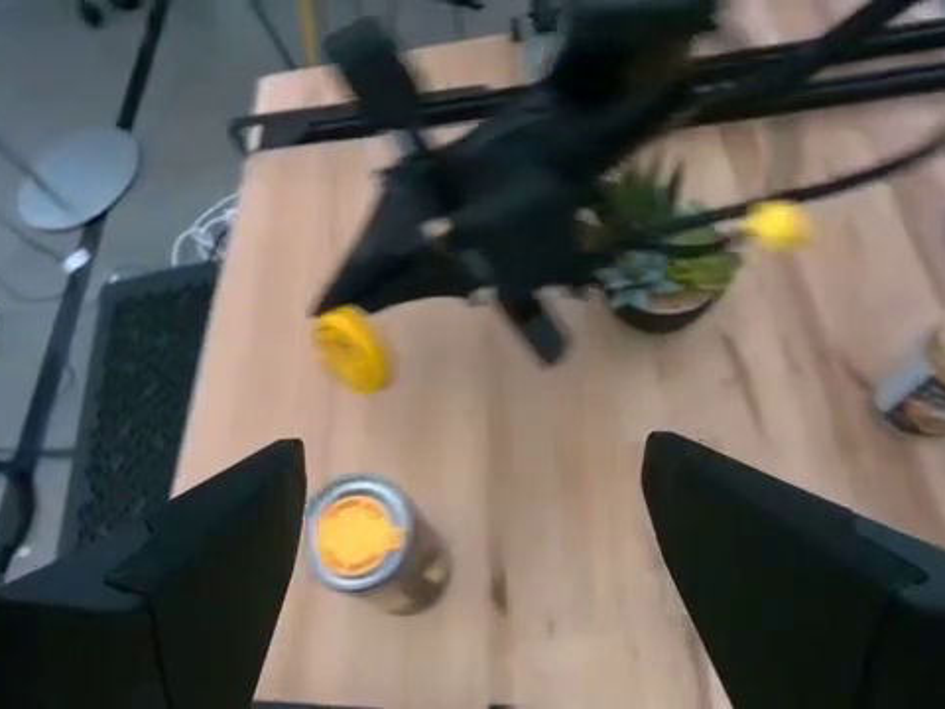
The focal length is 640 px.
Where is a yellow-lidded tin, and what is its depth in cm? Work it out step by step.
Location: (378, 552)
Edge pixels: (358, 595), (399, 490)
Size in pixels = sqrt((399 - 358)^2 + (595 - 490)^2) = 113 px
True size: about 4.3 cm
Depth = focal length * true size / size in pixels = 640 * 4.3 / 113 = 24.4 cm
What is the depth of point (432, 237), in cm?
29.2
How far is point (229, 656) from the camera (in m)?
0.08
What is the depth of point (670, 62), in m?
0.25
